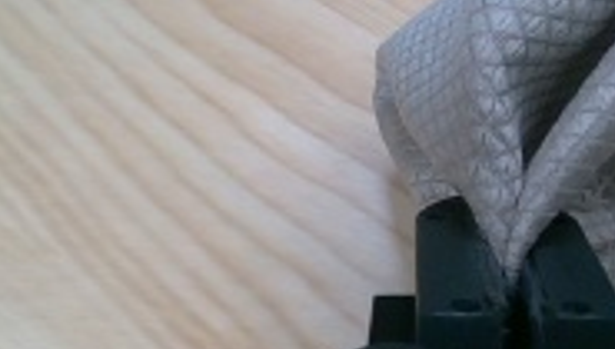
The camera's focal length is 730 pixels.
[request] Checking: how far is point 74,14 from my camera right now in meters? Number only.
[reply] 0.199
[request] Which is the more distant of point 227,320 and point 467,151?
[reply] point 227,320
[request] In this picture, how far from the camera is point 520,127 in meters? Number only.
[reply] 0.096
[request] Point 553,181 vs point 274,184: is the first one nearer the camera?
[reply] Yes
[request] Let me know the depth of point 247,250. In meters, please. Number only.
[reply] 0.149
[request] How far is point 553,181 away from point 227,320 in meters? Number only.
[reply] 0.074
